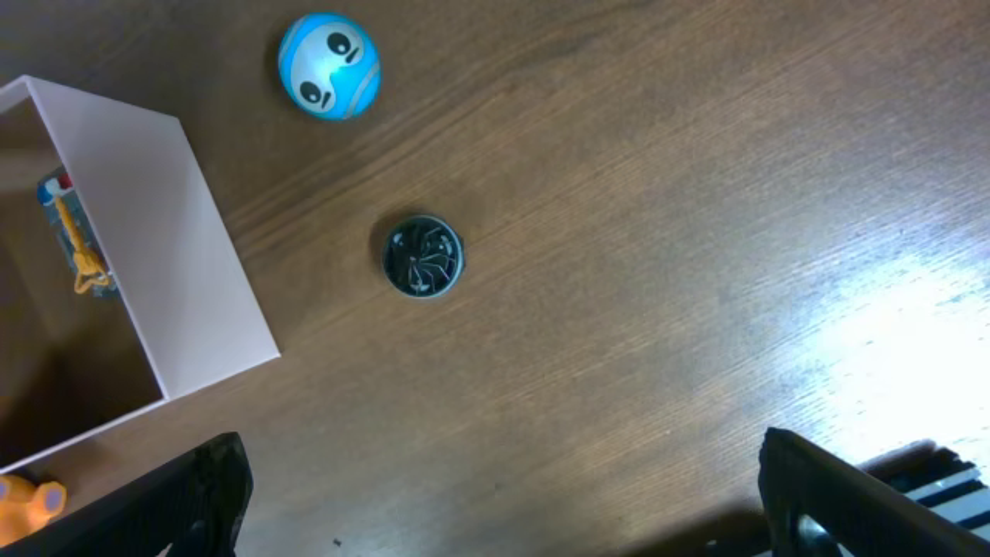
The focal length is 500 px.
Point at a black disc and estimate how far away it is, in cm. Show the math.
Location: (424, 252)
Edges: (394, 228), (451, 285)
Apparent size = sqrt((451 - 394)^2 + (285 - 228)^2) = 81 px
Real size: about 5.1 cm
Depth = focal length * real size / apparent size = 500 * 5.1 / 81 = 31.5 cm
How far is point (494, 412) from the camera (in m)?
0.343
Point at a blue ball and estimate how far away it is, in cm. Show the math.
Location: (328, 53)
Edges: (279, 67), (378, 67)
Apparent size = 378 - 279 = 99 px
Real size: about 5.6 cm
Depth = focal length * real size / apparent size = 500 * 5.6 / 99 = 28.3 cm
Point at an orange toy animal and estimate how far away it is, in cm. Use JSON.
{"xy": [33, 505], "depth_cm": 39.1}
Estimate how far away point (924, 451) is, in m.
0.301
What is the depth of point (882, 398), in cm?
30.2
